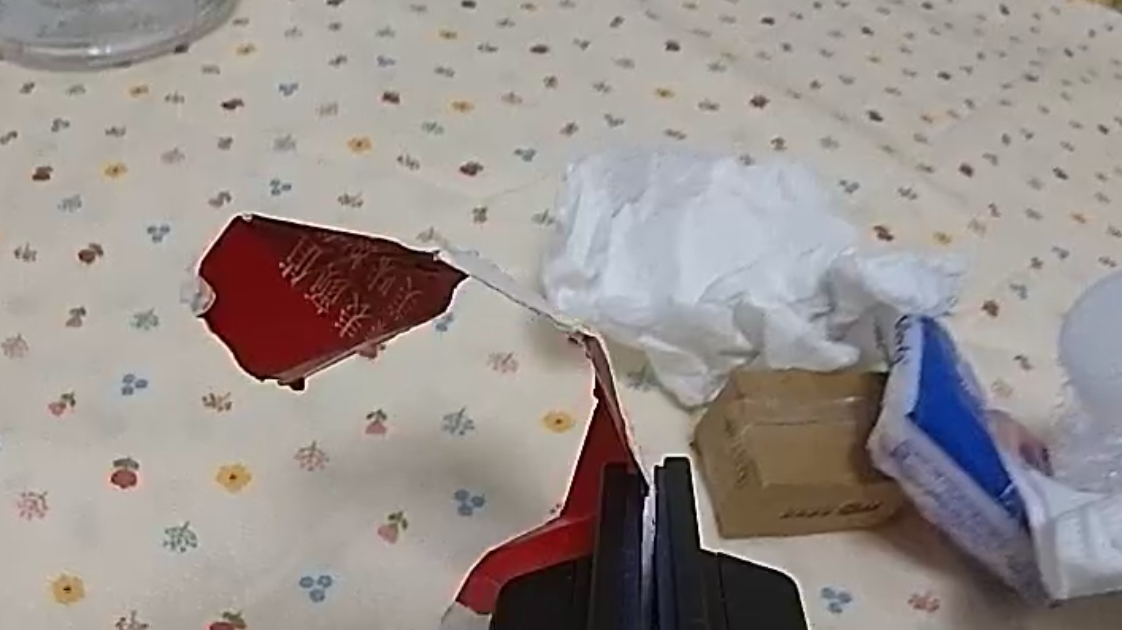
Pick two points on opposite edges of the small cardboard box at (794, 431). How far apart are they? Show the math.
Real size ≈ 3.9 cm
Edge pixels: (788, 371), (805, 534)
Apparent size = √((805 − 788)² + (534 − 371)²) = 164 px
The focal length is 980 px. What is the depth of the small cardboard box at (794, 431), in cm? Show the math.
Depth = focal length × real size / apparent size = 980 × 3.9 / 164 = 23.3 cm
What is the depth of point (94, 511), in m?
0.189
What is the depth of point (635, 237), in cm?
25.0
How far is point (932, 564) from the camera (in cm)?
22.9
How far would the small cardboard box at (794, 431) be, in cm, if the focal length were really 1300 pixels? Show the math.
Depth = focal length × real size / apparent size = 1300 × 3.9 / 164 = 30.9 cm
